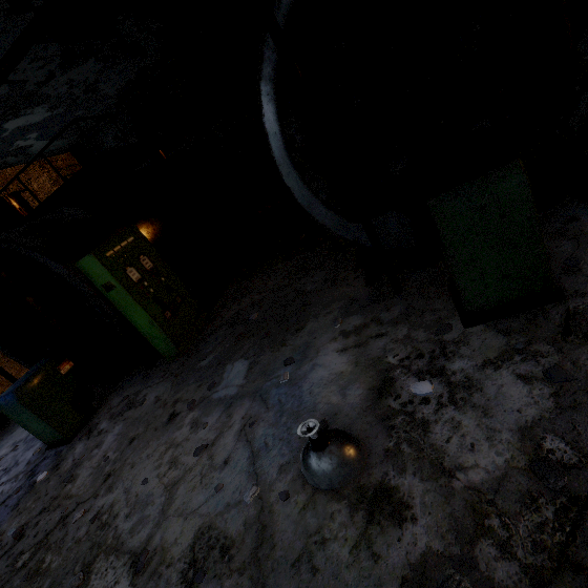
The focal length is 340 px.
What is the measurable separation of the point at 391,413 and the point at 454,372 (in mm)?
670

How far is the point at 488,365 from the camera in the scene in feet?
9.23

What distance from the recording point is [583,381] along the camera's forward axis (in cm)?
231

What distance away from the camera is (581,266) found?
10.4ft

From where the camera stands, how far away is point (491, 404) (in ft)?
8.26

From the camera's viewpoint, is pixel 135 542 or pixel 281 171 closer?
pixel 135 542

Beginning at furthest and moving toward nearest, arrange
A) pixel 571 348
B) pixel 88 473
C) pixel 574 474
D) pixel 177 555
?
pixel 88 473 > pixel 177 555 > pixel 571 348 > pixel 574 474

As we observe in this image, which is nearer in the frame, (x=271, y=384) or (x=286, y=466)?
(x=286, y=466)

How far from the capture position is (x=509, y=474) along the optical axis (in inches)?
81.8

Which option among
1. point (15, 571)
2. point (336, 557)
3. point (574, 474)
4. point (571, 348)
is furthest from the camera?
point (15, 571)

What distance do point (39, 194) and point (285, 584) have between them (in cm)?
1813

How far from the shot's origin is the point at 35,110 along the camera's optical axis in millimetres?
11374

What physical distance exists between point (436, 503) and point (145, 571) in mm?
2656

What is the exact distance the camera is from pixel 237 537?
2725mm

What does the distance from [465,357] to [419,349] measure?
1.57 feet

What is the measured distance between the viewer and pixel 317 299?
554 centimetres

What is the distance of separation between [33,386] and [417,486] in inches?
262

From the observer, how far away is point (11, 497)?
5.58m

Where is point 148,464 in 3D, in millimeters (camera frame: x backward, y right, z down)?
(-4249, -1871, 2205)

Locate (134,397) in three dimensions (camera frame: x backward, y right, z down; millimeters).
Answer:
(-6245, -2975, 1948)

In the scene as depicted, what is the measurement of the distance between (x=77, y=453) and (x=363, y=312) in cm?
534

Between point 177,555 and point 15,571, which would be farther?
point 15,571

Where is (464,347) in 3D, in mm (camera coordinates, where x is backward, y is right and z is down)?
(-3117, 1608, 503)
